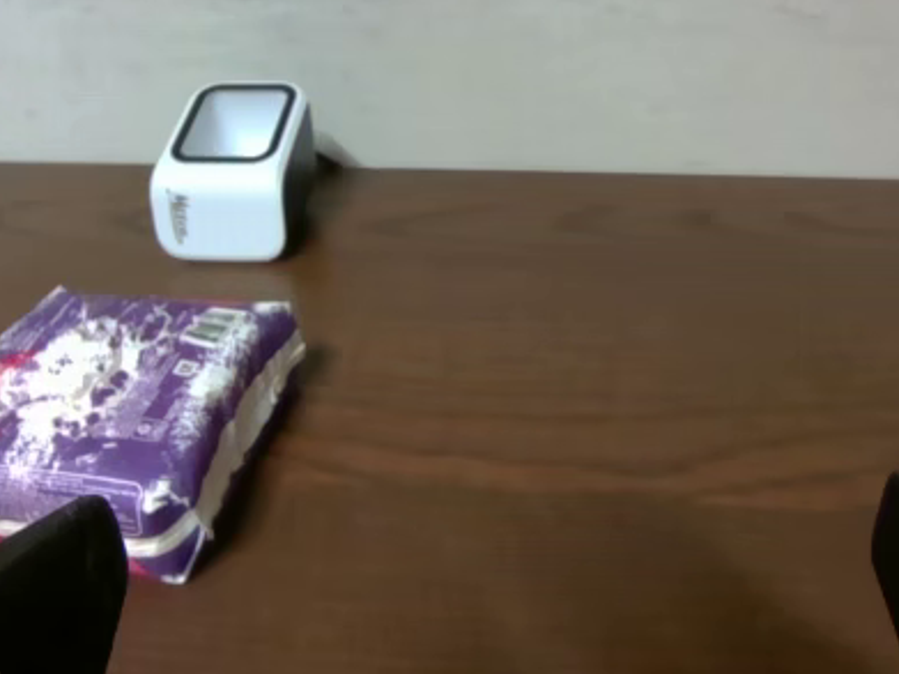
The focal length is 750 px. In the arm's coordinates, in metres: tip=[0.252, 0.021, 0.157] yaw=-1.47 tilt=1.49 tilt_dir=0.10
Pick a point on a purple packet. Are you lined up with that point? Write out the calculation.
Purple packet: pixel (113, 399)
Spot straight below the gripper: below the picture
Offset right in the picture: about -0.145 m
Offset up in the picture: about 0.160 m
Picture right, in the arm's axes = (cos(yaw), sin(yaw)) = (cos(-1.47), sin(-1.47)) = (0.101, -0.995)
Picture up, in the arm's axes = (-sin(yaw), cos(yaw)) = (0.995, 0.101)
Move = offset right * picture right + offset up * picture up = -0.145 * (0.101, -0.995) + 0.160 * (0.995, 0.101) = (0.145, 0.160) m
New position = tip + move = (0.252, 0.021) + (0.145, 0.160) = (0.397, 0.181) m
Length of the move = sqrt(0.145^2 + 0.160^2) = 0.216 m
Lined up (within 0.02 m)? 0.216 >= 0.02, so no
